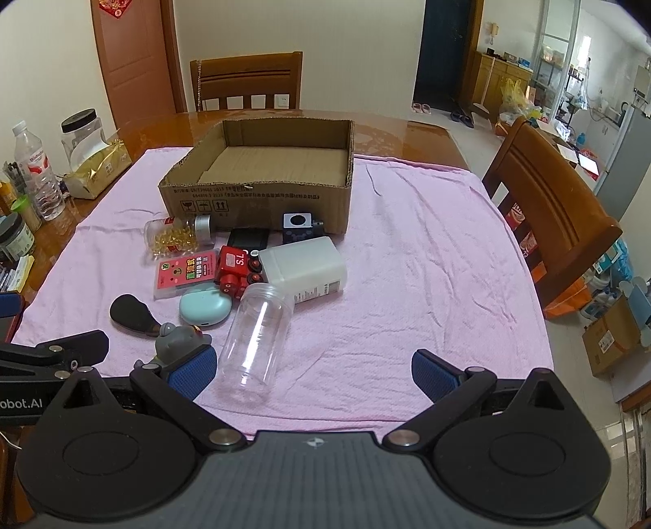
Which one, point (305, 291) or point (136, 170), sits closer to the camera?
point (305, 291)

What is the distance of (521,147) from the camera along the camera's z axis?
498 mm

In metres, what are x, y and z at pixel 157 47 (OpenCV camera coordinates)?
(-1.143, -1.680, 1.480)

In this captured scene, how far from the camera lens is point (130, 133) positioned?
67.8cm

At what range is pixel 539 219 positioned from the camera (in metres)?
0.45

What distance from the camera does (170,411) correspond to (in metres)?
0.06

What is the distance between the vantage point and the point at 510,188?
542 mm

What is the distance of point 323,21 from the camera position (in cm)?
147.8

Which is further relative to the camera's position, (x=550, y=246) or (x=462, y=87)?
(x=462, y=87)

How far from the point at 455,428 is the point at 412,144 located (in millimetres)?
665

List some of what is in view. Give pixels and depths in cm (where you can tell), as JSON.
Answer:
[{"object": "clear jar", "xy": [258, 336]}, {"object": "pink cloth", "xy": [427, 265], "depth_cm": 36.9}, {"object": "empty cardboard box", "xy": [261, 200], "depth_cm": 36.1}]

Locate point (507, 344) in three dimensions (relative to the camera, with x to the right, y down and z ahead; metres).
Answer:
(0.223, 0.075, 0.295)

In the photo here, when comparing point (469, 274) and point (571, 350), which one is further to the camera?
point (571, 350)

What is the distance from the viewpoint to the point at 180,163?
1.298ft

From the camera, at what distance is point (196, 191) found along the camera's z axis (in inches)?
13.93

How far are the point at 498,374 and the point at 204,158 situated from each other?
533mm

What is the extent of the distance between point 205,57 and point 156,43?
41.3 centimetres

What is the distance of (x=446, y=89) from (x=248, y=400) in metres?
4.35
